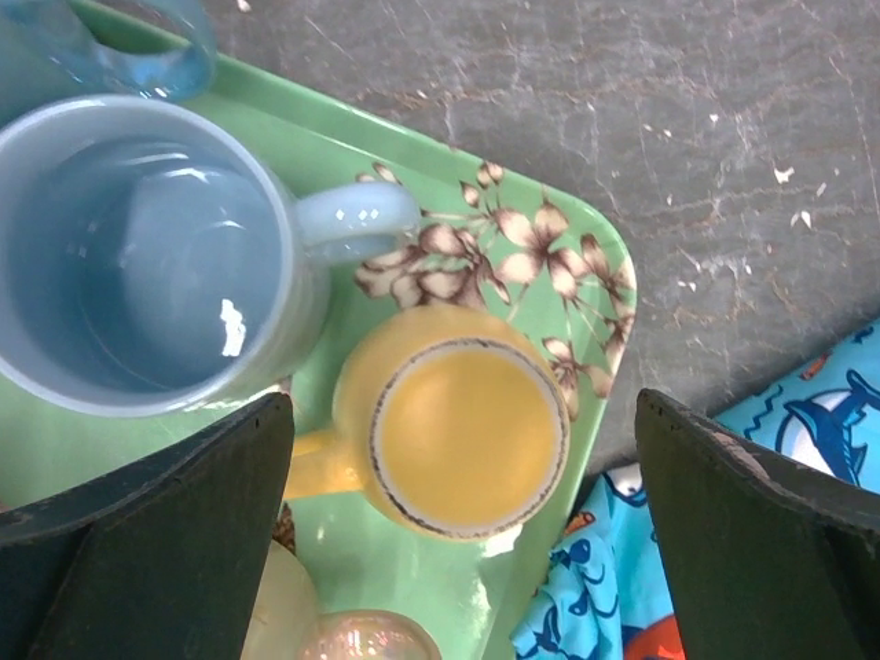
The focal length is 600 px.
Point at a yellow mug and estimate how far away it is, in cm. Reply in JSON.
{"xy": [444, 439], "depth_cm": 15.9}
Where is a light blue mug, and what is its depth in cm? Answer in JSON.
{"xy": [136, 255], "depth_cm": 23.7}
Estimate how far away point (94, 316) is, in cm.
23.0
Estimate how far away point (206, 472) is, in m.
0.10
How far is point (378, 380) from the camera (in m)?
0.16
